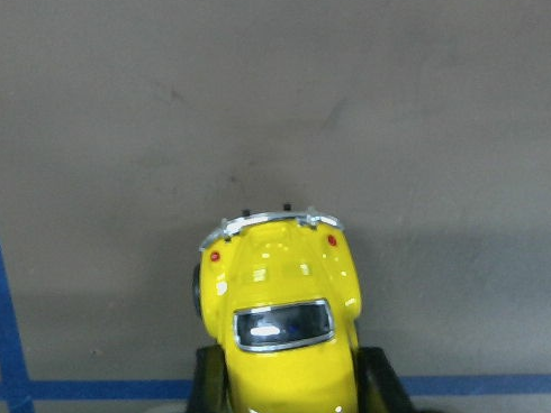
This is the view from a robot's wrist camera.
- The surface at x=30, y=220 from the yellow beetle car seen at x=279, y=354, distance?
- 0.094 m
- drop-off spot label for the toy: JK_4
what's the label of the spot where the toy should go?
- JK_4
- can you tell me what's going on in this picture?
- a yellow toy car sits between dark gripper fingers above a plain grey surface marked with blue lines.
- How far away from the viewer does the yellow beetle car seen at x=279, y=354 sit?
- 0.140 m
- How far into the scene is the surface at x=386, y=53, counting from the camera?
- 0.153 m
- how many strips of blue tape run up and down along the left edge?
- just one
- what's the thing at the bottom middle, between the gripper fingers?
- a yellow toy car
